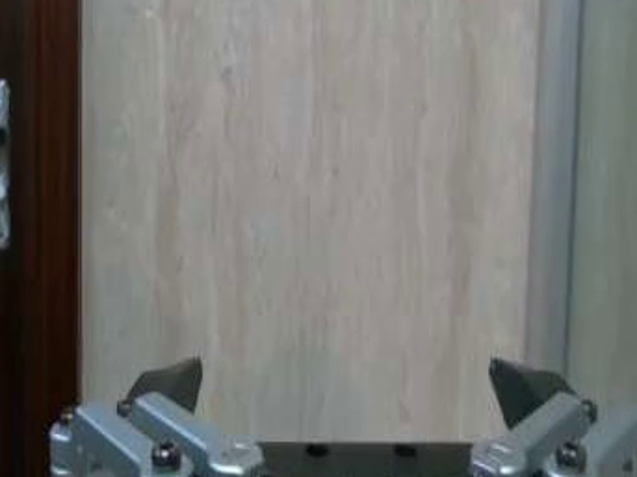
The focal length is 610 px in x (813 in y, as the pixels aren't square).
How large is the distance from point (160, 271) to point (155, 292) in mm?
18

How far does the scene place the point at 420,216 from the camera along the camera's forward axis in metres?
0.694

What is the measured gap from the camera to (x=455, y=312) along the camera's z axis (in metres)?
0.712

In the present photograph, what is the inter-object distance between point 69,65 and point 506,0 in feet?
1.587

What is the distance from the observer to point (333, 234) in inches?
26.88

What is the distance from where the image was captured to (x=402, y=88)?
0.676 meters

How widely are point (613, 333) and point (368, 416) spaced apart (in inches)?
12.00

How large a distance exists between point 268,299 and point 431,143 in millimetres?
229

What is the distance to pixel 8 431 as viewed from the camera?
755 mm

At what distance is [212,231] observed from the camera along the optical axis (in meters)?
0.664

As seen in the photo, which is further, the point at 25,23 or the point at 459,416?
the point at 459,416

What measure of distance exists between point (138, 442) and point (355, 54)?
565 millimetres

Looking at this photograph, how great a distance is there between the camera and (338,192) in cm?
67.8

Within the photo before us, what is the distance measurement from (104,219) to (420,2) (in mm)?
393

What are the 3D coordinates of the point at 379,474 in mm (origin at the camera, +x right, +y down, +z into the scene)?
(14, 39, 137)

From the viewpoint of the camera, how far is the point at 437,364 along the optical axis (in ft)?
2.347

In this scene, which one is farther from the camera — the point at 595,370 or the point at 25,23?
the point at 595,370

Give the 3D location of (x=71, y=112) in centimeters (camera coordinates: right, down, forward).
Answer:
(-25.3, -9.8, 61.1)

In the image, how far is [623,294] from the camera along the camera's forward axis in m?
0.721

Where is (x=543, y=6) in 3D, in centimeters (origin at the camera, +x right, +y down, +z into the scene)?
(26.1, -20.3, 68.3)
